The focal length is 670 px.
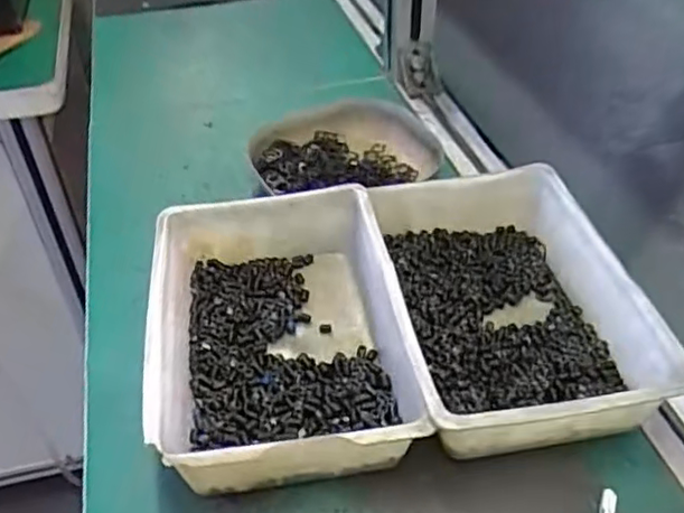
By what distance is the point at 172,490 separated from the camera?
351mm

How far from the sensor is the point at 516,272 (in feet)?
1.48

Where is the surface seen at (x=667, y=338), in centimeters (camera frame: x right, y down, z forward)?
(17.6, 4.4, 35.4)

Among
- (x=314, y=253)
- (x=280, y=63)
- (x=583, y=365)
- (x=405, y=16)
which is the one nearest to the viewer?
(x=583, y=365)

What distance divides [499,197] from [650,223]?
15.9cm

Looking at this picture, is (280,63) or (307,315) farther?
(280,63)

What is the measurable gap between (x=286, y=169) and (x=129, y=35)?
1.368 ft

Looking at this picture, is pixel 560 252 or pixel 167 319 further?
pixel 560 252

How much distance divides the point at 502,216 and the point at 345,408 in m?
0.19

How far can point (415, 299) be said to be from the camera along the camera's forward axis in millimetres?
412

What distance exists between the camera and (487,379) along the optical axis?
1.212ft

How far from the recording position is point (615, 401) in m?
0.31

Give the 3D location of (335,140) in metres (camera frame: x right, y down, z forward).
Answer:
(-0.006, -0.100, 0.583)

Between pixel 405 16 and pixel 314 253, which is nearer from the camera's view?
pixel 314 253

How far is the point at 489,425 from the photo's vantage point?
30.7 cm

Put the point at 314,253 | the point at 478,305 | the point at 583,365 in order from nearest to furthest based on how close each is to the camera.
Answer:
the point at 583,365 < the point at 478,305 < the point at 314,253

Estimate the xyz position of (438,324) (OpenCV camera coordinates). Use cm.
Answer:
(5.9, 4.1, 40.2)

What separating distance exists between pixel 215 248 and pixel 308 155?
5.54 inches

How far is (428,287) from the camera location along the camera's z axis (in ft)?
1.41

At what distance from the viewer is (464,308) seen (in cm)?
41.7

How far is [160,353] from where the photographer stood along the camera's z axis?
1.156 feet

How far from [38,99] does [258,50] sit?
23.7cm

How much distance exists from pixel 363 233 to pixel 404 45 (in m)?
0.28
